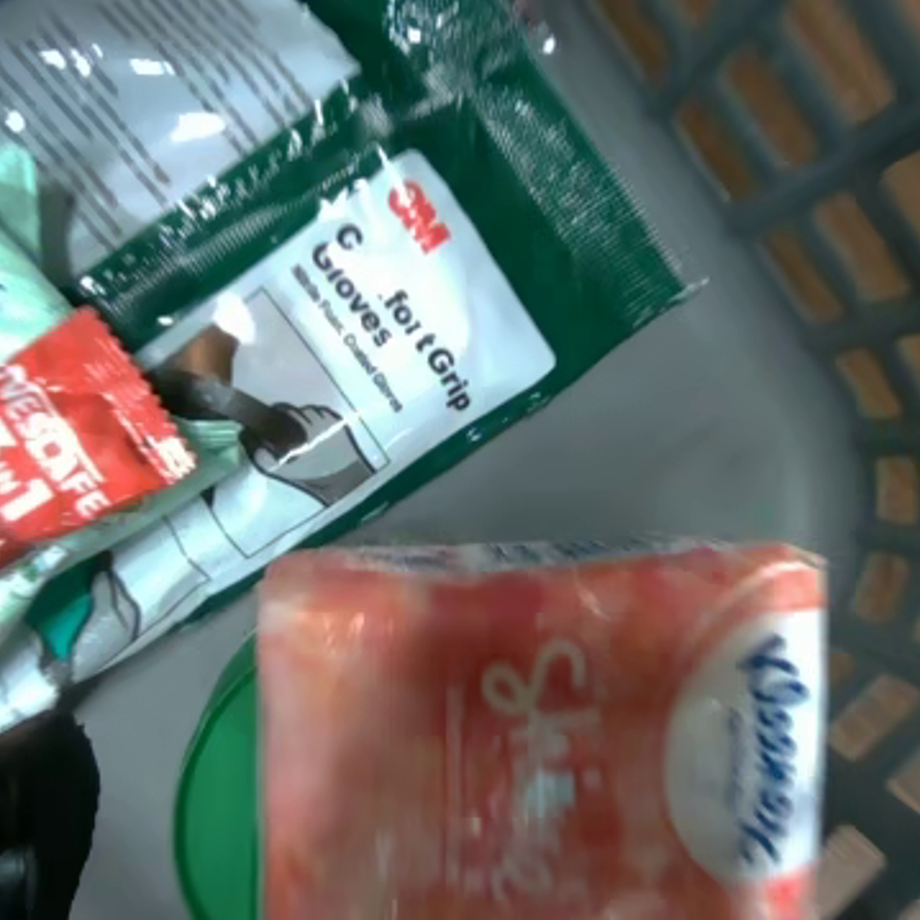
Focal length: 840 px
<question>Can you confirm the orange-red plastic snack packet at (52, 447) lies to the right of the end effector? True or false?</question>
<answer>false</answer>
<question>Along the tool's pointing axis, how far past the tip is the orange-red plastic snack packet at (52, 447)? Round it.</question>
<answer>6 centimeters</answer>
